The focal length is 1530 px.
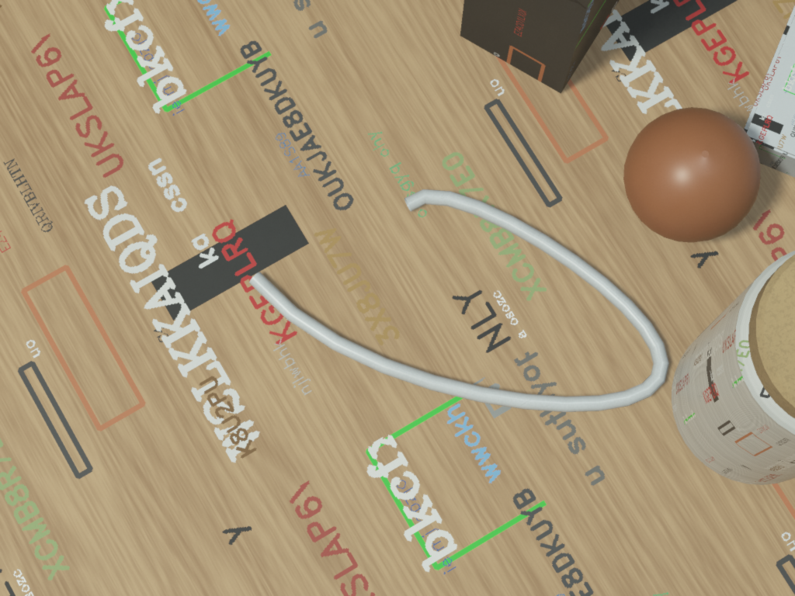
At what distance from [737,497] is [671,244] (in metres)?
0.113

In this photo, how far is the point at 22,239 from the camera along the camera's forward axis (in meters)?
0.665

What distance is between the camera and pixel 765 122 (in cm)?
65.7

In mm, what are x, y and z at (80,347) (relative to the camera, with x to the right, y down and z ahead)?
(-136, 21, 655)

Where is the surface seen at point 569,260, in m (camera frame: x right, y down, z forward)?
(0.074, -0.016, 0.658)

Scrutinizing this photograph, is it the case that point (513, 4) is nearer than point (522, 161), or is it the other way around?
point (513, 4)

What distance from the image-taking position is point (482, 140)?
2.219 ft

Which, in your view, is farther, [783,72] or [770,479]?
[783,72]

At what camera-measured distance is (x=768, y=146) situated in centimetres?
65.5

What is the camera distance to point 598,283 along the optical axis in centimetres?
65.5

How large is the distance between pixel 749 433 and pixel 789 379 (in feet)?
0.184

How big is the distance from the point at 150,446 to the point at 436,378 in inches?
4.90

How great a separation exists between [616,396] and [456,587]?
104mm

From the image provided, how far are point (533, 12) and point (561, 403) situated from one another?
0.534 ft

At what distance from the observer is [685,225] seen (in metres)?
0.626

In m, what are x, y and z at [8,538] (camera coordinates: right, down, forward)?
(-0.162, 0.100, 0.636)

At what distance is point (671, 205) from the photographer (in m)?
0.622

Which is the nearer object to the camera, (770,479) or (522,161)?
(770,479)

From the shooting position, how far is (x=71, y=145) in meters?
0.675

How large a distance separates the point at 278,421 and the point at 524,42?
193 mm

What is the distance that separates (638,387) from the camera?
2.119 ft
